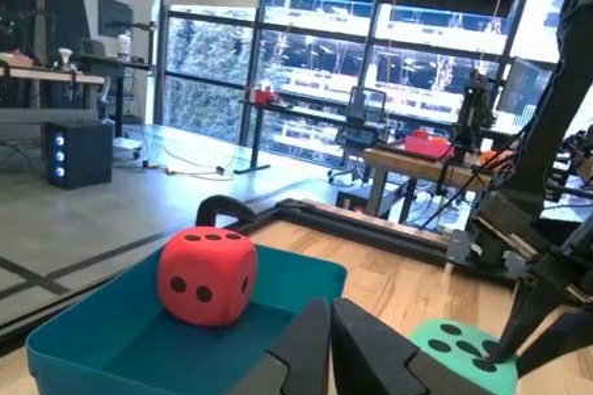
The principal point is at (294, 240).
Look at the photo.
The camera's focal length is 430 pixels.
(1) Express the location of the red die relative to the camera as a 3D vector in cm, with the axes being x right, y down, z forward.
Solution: -7.9, 3.2, 39.7
